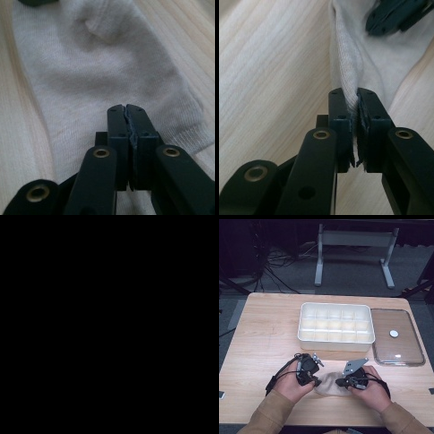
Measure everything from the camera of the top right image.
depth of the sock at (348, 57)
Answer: 11 centimetres
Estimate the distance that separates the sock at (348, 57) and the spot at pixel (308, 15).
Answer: 6 centimetres
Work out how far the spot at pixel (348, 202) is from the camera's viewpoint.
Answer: 14 centimetres
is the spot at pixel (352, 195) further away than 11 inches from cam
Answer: no
